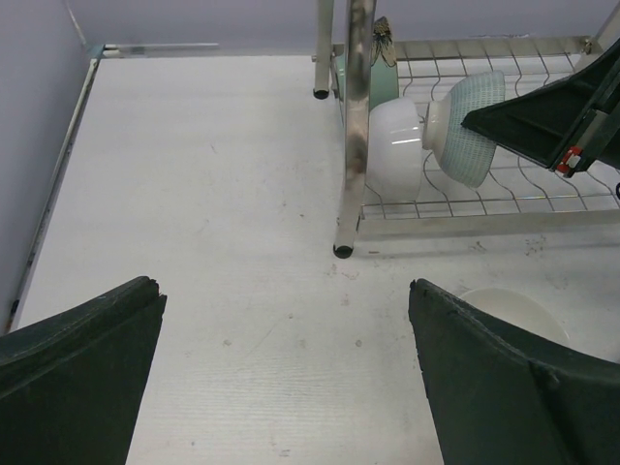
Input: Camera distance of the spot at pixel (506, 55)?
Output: Approx. 24.2 in.
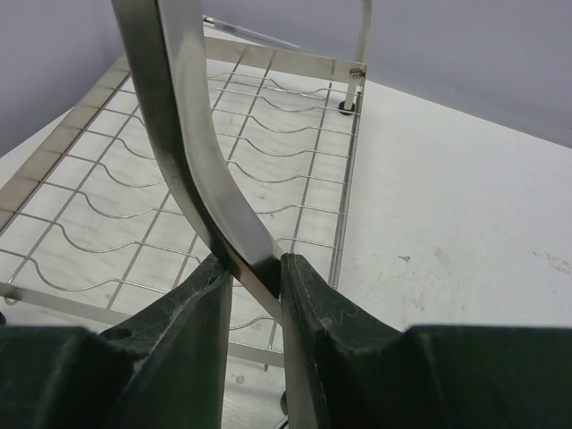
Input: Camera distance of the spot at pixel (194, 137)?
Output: Approx. 3.7 in.
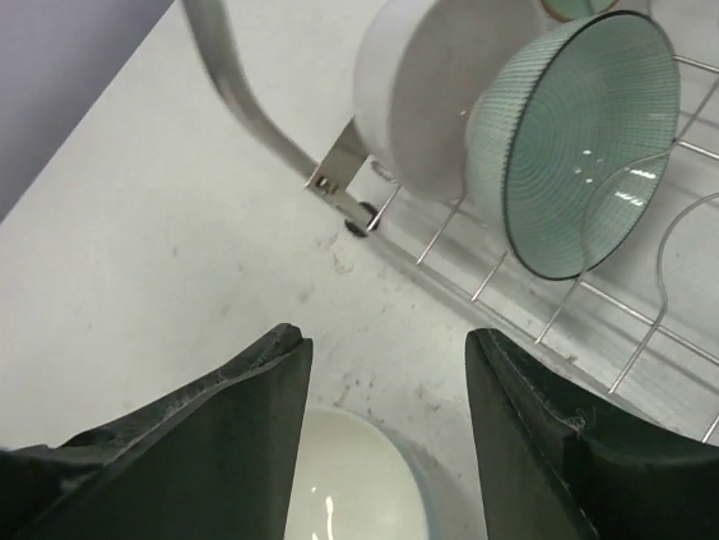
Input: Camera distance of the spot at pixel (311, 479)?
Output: Approx. 13.0 in.
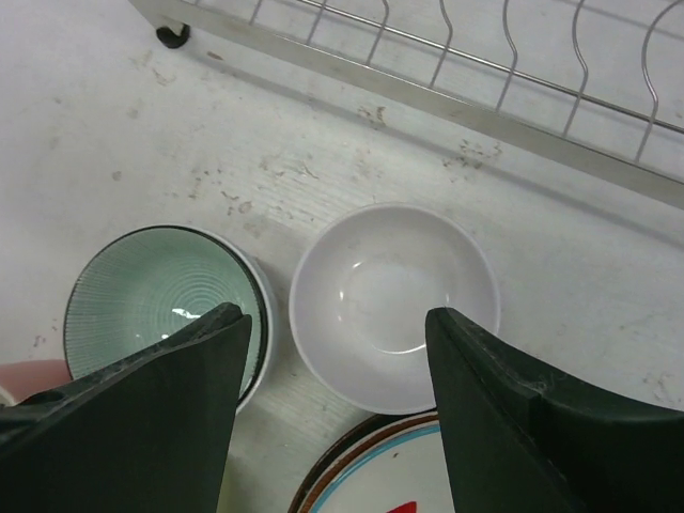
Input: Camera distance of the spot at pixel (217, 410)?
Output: Approx. 4.6 in.
